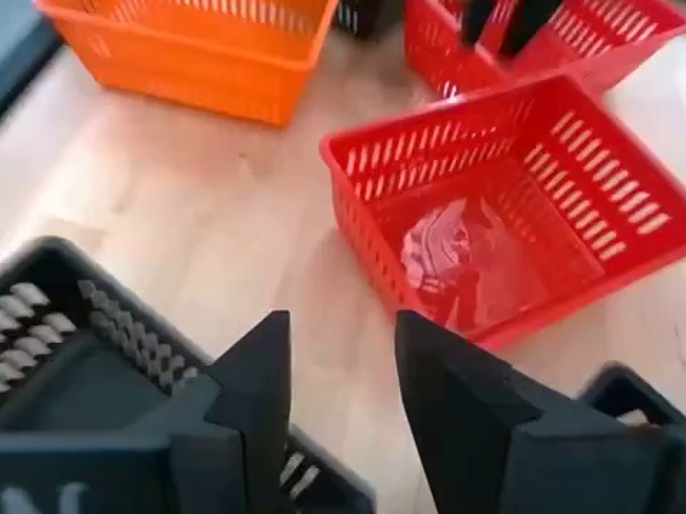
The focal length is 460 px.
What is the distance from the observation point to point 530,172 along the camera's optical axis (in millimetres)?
298

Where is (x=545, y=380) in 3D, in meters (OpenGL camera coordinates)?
(0.097, -0.060, -0.232)

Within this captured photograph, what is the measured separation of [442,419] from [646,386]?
5.88 inches

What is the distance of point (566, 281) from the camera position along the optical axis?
26.2 cm

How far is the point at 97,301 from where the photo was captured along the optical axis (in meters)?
0.174

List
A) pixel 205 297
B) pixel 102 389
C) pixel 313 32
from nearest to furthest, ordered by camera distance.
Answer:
pixel 102 389, pixel 205 297, pixel 313 32

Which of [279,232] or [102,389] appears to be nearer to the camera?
[102,389]

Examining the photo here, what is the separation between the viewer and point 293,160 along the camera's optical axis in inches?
10.95

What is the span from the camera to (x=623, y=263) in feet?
0.855

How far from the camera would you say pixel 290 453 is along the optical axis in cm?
15.4

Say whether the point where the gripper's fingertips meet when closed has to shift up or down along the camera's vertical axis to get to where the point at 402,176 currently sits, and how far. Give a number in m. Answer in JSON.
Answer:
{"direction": "up", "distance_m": 0.064}

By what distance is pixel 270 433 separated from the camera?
74 millimetres

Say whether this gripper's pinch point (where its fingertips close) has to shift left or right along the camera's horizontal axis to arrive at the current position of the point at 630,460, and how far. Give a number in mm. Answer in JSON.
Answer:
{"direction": "right", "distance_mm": 25}

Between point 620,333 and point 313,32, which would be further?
point 313,32

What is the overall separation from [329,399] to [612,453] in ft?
0.570

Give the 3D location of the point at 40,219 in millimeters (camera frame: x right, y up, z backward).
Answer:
(-159, 20, -230)

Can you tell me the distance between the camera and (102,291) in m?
0.166

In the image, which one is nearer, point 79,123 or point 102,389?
point 102,389

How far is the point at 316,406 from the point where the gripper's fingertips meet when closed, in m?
0.110

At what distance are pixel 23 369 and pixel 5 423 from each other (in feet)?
0.076

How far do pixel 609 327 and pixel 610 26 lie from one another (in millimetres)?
228

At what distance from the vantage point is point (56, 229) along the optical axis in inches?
8.99

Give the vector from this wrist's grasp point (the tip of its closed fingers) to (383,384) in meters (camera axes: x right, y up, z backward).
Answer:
(0.017, -0.041, -0.108)

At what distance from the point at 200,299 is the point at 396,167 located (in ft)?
0.413

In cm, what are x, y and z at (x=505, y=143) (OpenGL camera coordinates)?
(9.9, 7.0, -29.5)

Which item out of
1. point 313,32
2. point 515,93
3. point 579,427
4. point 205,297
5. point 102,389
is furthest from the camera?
point 313,32

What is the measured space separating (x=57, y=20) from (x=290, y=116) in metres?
0.133
